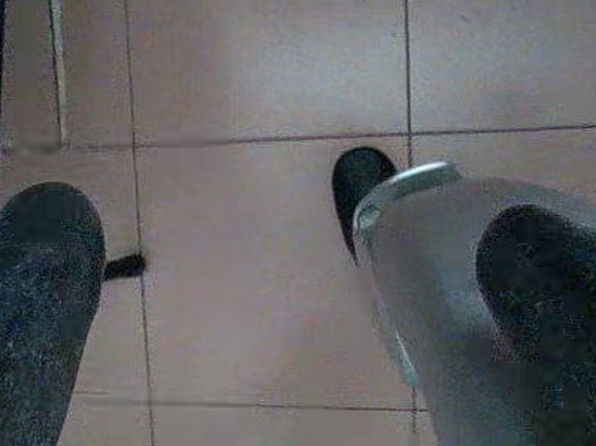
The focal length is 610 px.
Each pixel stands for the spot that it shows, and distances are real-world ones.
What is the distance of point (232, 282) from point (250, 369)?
9.6cm

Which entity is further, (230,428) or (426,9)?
(230,428)

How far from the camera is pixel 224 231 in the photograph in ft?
2.056

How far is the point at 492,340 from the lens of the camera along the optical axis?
12.0cm

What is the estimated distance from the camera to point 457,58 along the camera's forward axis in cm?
58.4

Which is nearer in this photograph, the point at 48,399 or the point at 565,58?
the point at 48,399

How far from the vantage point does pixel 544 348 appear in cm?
8.6

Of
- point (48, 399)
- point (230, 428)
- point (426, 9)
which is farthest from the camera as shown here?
point (230, 428)

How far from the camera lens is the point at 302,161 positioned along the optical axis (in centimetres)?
60.9

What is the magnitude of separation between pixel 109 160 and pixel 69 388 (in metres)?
0.562

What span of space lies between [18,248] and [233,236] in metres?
0.554

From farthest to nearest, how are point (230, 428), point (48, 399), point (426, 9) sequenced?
point (230, 428) → point (426, 9) → point (48, 399)

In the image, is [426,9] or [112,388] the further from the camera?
[112,388]

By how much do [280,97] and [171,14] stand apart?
13.8 cm

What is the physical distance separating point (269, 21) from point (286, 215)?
0.194 m

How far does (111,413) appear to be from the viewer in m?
0.669

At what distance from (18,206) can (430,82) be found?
54.7cm

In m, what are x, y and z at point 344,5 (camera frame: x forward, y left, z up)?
(0.582, -0.044, 0.211)

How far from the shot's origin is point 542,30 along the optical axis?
576 millimetres

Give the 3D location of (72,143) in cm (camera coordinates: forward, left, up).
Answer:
(61.7, 23.5, 8.3)

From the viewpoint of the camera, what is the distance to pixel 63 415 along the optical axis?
8.7 centimetres

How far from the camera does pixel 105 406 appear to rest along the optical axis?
669mm

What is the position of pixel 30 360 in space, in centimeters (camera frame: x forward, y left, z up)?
(6.7, 3.0, -1.6)
